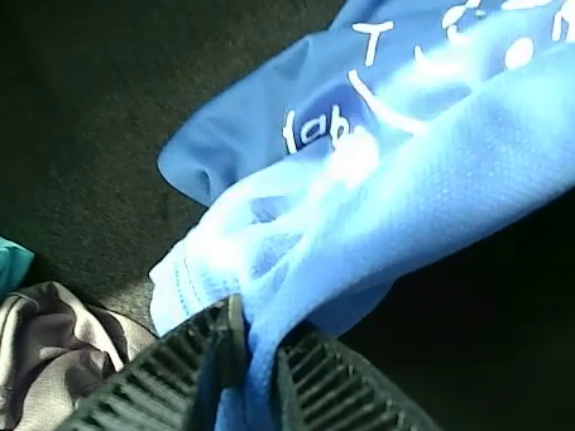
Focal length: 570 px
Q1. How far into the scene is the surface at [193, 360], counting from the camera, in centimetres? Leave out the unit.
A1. 11.0

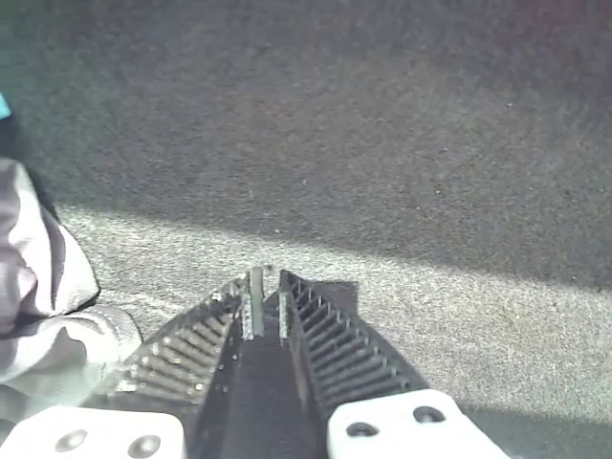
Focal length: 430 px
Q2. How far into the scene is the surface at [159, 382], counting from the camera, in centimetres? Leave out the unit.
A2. 8.6

